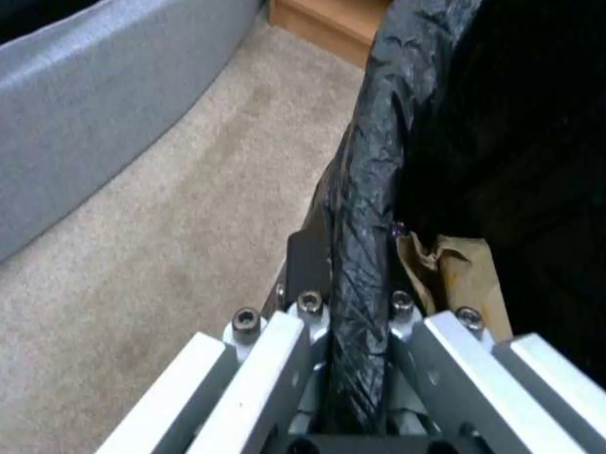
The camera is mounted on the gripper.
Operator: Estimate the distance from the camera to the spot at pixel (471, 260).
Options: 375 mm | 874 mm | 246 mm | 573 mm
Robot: 246 mm
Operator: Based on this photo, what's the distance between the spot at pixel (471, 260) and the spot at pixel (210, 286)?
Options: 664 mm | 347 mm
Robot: 347 mm
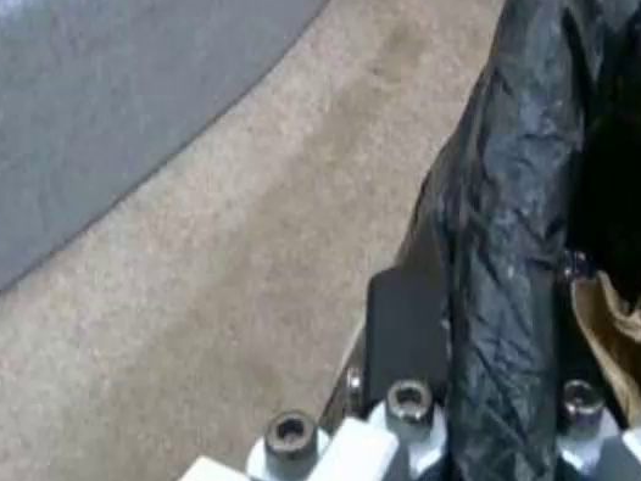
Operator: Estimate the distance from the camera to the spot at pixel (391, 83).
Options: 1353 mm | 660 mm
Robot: 660 mm
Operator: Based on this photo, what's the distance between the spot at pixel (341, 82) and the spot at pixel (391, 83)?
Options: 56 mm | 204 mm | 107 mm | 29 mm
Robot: 56 mm
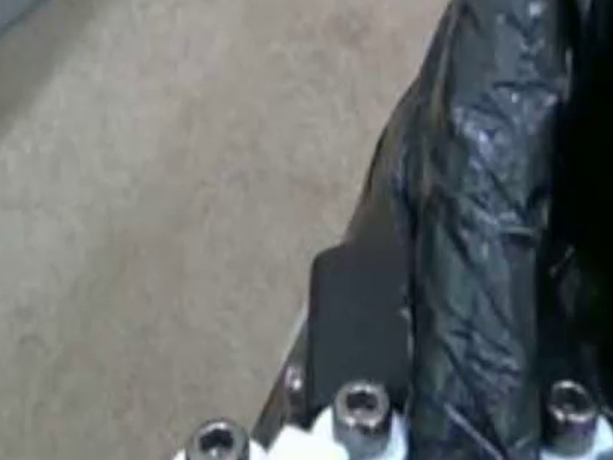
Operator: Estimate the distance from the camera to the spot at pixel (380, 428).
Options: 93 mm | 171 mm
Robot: 93 mm
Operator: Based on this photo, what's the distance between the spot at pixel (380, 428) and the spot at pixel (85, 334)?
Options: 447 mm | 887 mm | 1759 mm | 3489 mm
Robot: 447 mm
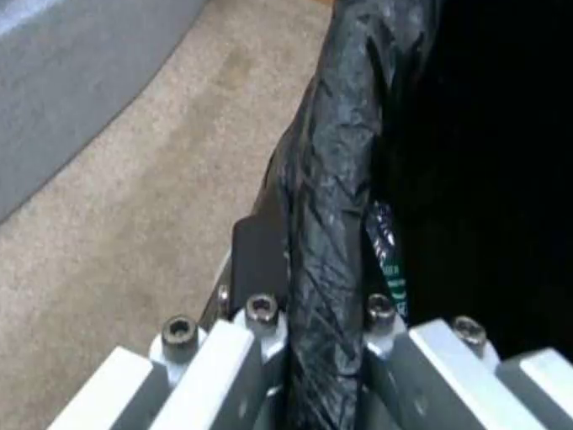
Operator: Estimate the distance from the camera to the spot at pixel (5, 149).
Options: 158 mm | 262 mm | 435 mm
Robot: 435 mm
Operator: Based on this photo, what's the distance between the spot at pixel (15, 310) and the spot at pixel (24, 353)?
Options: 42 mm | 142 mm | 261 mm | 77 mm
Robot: 42 mm
